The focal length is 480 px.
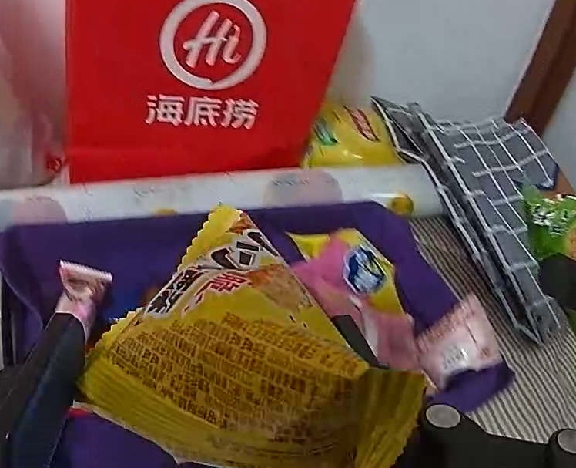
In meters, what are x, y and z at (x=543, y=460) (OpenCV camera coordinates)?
(0.051, 0.043, 0.074)

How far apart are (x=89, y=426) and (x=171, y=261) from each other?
0.481ft

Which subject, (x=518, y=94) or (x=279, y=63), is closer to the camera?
(x=279, y=63)

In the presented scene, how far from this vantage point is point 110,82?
0.336 m

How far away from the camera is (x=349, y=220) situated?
43.4cm

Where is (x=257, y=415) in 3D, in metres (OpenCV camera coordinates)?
(-0.005, 0.035, 0.087)

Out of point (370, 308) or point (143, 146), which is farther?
point (143, 146)

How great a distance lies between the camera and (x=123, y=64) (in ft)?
1.079

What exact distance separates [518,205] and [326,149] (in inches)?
10.08

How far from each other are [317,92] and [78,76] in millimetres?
206

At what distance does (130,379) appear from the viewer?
92 mm

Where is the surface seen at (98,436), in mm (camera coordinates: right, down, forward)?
(-106, 121, 244)

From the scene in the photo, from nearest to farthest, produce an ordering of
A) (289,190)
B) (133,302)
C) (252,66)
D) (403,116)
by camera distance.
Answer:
1. (133,302)
2. (252,66)
3. (289,190)
4. (403,116)

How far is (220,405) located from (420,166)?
0.470 meters

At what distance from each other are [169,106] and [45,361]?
1.041 ft

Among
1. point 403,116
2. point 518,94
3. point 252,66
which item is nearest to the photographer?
point 252,66

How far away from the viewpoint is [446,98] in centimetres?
65.1

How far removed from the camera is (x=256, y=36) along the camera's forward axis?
351mm

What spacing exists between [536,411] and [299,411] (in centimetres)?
36.9

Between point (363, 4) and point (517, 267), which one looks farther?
point (363, 4)

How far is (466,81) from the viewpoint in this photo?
64.3 centimetres

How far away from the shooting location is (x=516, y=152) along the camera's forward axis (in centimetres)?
59.4

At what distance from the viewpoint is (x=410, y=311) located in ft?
1.273
